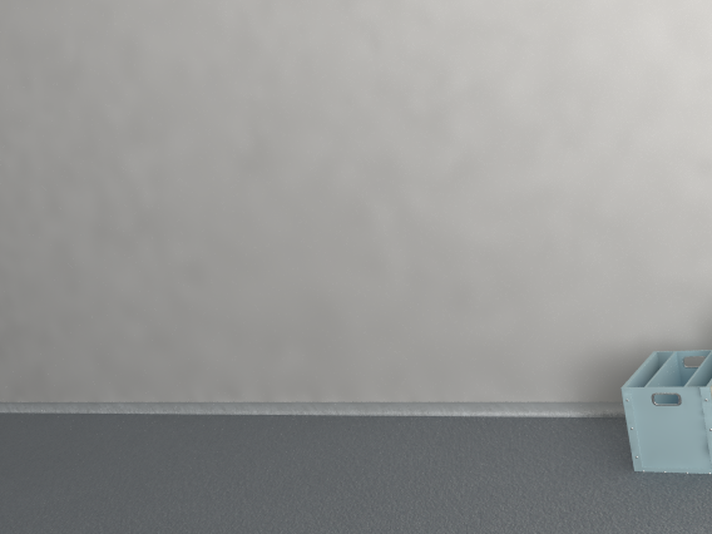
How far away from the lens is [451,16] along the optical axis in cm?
276

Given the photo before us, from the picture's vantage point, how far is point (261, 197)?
10.5 feet

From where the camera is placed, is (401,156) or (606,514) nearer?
(606,514)

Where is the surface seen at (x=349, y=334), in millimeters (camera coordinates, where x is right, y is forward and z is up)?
(-21, 3172, -191)

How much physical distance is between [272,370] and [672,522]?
1.46 m

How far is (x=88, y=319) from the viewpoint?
12.1 ft

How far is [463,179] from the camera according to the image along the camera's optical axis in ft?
9.40

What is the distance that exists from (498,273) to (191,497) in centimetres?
97

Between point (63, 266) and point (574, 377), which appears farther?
point (63, 266)

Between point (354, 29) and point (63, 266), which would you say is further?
point (63, 266)

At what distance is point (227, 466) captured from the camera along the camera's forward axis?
117 inches

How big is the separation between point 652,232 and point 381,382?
898 mm

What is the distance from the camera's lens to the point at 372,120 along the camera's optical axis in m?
2.95

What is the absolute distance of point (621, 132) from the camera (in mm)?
2631

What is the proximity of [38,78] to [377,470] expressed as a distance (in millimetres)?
1727

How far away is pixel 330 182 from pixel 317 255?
0.72ft

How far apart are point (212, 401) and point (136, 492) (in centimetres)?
62

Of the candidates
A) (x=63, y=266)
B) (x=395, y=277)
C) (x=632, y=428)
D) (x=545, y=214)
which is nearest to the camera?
(x=632, y=428)

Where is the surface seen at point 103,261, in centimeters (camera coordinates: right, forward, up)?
(-83, 359, 2)

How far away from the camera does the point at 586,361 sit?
2827mm

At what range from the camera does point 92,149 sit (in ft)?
11.4

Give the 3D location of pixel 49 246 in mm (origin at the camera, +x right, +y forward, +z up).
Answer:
(-1036, 3703, 70)

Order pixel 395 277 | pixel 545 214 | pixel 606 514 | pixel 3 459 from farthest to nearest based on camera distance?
pixel 3 459 > pixel 395 277 > pixel 545 214 > pixel 606 514
